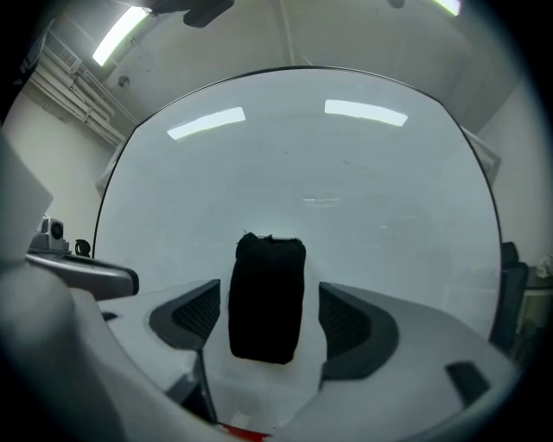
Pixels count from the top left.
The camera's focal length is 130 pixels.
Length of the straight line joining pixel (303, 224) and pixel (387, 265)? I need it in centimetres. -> Looks like 10.7 centimetres.
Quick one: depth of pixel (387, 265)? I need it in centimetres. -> Roughly 11.3 centimetres from the viewpoint.
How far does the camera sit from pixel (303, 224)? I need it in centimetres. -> 13.7 centimetres from the camera.
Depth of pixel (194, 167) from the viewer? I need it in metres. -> The camera is 0.180 metres from pixel (194, 167).
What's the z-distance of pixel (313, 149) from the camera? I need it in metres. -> It's 0.157 metres away.
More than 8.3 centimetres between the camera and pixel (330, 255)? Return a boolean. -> True
